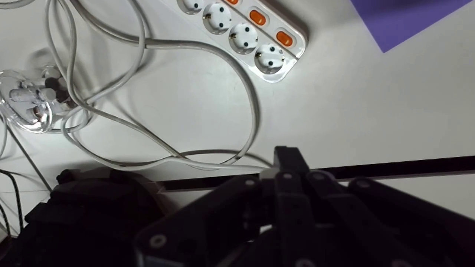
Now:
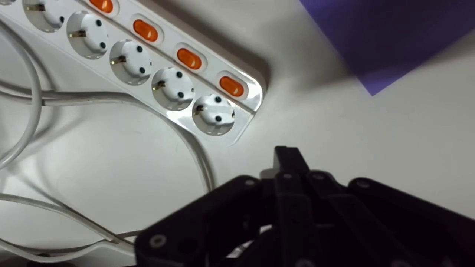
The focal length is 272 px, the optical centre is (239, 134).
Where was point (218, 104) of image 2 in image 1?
[271, 52]
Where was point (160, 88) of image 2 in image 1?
[232, 38]
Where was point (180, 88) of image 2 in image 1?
[246, 39]
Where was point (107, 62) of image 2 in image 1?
[200, 17]
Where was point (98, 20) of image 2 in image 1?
out of view
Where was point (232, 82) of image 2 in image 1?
[285, 35]
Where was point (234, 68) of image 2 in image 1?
[288, 26]
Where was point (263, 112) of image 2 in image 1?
[304, 59]
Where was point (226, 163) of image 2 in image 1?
[270, 96]
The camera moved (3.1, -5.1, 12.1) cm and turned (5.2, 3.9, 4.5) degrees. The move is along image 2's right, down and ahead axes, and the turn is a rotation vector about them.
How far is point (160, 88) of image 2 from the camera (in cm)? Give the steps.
Same point in image 1: (232, 38)
Lens distortion: small
Without the rotation = (232, 38) rotated by (-5.2, -3.9, -4.5) degrees = (207, 66)
Shift in x = 207 - 160 = 47 px
Pixels from centre = 207 - 239 = -32 px
Depth = (focal length * move right - pixels from centre * move ahead) / shift = (272 * 3.1 - (-32) * 12.1) / 47 = (843.2 - (-387.2)) / 47 = 1230.4 / 47 = 26.2 cm
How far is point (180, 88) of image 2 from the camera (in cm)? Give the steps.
Same point in image 1: (246, 39)
Lens distortion: small
Without the rotation = (246, 39) rotated by (-5.2, -3.9, -4.5) degrees = (221, 66)
Shift in x = 221 - 180 = 41 px
Pixels from centre = 221 - 239 = -18 px
Depth = (focal length * move right - pixels from centre * move ahead) / shift = (272 * 3.1 - (-18) * 12.1) / 41 = (843.2 - (-217.8)) / 41 = 1061 / 41 = 25.9 cm
